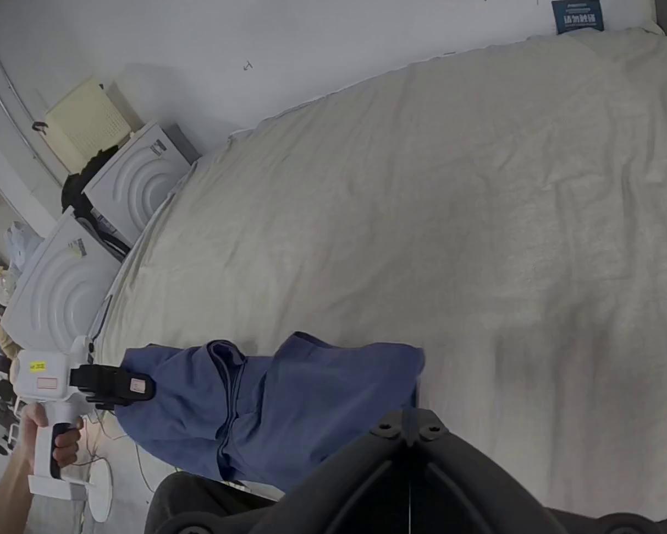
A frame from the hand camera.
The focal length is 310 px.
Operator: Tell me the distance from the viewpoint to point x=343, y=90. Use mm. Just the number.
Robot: 1006
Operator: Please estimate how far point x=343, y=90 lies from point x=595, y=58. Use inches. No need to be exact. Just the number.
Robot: 32
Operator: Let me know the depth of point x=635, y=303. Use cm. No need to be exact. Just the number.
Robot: 17
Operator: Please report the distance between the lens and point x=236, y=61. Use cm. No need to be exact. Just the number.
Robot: 118
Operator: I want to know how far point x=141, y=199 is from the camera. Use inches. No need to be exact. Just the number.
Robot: 53
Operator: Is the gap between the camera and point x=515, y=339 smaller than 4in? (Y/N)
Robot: N
